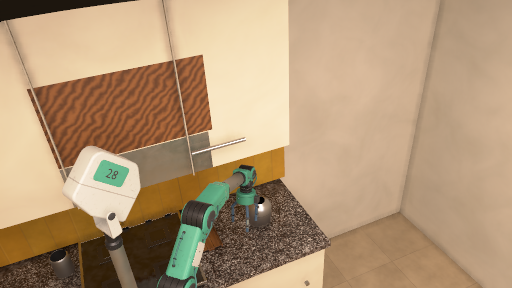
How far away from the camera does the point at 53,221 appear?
7.555 ft

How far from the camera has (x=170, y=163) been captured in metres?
1.763

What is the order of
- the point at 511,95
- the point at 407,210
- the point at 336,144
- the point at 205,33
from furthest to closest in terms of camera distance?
1. the point at 407,210
2. the point at 336,144
3. the point at 511,95
4. the point at 205,33

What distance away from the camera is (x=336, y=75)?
270.3 cm

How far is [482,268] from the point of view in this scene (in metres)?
3.033

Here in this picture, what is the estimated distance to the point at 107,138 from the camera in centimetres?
158.6

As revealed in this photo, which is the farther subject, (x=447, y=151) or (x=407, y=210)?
(x=407, y=210)

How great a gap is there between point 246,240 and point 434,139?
1751mm

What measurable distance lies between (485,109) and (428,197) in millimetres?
1010

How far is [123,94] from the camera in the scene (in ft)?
5.004

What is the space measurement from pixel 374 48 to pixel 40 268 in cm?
250.7

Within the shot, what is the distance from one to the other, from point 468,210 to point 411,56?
4.061ft

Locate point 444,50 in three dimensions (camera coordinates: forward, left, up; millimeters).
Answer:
(2827, -1336, 663)

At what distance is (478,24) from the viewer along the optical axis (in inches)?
99.52

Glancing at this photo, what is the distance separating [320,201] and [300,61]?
4.170 ft

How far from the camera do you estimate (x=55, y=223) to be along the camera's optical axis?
231.4 centimetres

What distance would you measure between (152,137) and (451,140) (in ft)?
7.578

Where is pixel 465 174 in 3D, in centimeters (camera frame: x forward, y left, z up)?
(294.6, -154.7, -22.5)

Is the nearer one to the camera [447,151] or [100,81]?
[100,81]

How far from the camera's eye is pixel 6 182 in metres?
1.510

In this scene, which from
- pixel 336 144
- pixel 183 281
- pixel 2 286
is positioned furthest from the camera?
pixel 336 144

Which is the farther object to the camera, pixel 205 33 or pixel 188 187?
pixel 188 187

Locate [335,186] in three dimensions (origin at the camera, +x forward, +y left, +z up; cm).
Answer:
(326.4, -65.0, -34.8)
